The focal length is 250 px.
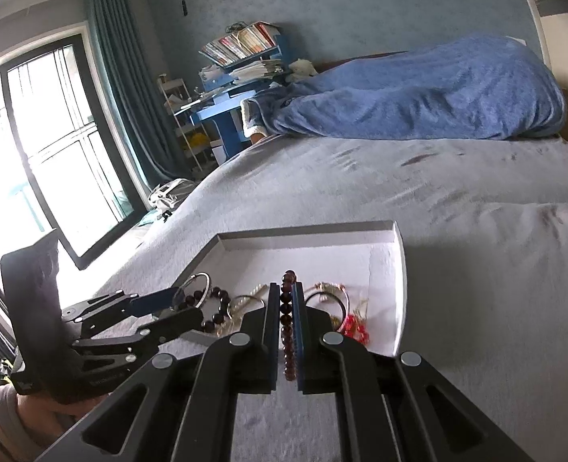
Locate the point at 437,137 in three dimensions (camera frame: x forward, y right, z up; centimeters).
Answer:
(68.6, 52.3, 31.8)

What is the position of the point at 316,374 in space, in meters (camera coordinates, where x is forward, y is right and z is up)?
(0.066, 0.010, -0.044)

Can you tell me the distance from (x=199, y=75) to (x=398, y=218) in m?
2.20

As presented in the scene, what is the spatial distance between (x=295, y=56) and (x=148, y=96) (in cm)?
125.5

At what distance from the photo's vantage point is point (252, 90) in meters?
1.30

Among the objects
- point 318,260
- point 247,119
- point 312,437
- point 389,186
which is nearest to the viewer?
point 312,437

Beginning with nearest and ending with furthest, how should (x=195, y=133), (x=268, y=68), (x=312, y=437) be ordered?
(x=312, y=437), (x=268, y=68), (x=195, y=133)

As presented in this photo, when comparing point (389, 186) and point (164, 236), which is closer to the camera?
point (389, 186)

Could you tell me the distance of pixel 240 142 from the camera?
2.00 meters

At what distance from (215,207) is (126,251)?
133.3 cm

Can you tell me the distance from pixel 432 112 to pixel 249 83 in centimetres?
97.4

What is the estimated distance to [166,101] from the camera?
1.82m

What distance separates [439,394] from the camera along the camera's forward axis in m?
0.05

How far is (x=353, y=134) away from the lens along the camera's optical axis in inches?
34.22

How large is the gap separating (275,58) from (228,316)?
5.505ft

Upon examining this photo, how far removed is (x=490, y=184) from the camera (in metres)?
0.36

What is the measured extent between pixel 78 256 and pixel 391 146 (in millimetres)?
2240

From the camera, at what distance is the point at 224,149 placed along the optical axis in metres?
1.95

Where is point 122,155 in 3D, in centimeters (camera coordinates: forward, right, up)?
(173.5, -139.6, 65.2)

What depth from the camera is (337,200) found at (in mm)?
472

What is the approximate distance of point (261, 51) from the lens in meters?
1.38

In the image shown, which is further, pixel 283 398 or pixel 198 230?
pixel 198 230

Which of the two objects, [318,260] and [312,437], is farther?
[318,260]
